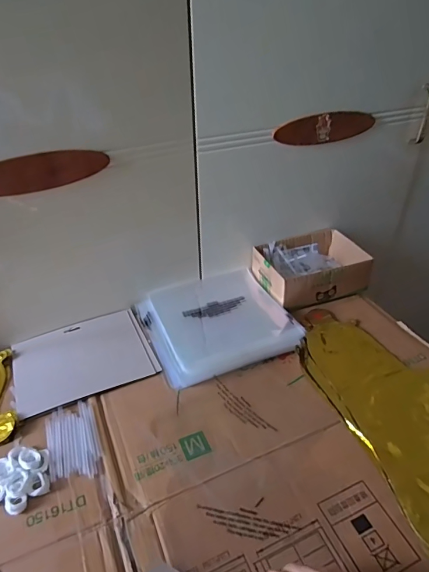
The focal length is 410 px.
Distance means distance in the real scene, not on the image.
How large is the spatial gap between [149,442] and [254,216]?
46.7 cm

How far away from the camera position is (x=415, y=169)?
833 mm

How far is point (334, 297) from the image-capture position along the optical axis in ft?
2.464

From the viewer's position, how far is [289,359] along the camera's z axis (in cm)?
63.9

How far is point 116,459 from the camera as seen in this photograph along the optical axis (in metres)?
0.511

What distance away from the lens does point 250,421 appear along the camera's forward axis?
550 mm

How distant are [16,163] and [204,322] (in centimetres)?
36.0

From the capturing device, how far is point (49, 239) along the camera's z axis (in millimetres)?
659

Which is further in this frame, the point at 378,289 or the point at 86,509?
the point at 378,289

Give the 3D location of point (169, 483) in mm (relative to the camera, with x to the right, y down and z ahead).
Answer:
(-53, 233, 486)

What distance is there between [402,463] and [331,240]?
450 millimetres

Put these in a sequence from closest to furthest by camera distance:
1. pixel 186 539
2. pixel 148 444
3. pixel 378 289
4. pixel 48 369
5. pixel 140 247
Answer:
1. pixel 186 539
2. pixel 148 444
3. pixel 48 369
4. pixel 140 247
5. pixel 378 289

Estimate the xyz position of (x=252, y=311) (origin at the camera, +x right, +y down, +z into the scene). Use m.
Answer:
(0.066, 0.045, 0.719)

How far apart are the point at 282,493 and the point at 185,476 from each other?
4.53 inches

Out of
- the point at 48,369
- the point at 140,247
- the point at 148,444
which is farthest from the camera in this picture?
the point at 140,247

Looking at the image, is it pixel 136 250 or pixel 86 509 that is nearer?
pixel 86 509

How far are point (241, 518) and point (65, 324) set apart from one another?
424 millimetres

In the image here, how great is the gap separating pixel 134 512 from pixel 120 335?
11.60 inches

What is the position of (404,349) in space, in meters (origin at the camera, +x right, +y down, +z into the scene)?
(0.302, 0.101, 0.655)

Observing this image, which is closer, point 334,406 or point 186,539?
point 186,539

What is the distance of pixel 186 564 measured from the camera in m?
0.420

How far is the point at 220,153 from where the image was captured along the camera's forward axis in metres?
0.709

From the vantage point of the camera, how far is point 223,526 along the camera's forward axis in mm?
449
